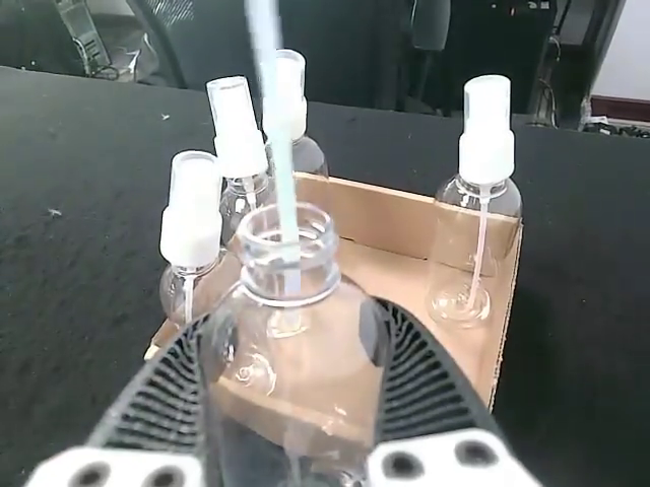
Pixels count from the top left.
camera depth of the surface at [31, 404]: 28.5 centimeters
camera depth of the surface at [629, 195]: 34.1 centimeters
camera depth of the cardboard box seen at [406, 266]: 32.8 centimeters
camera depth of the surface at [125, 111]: 50.2 centimeters
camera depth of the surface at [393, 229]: 32.4 centimeters
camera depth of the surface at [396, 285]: 31.8 centimeters
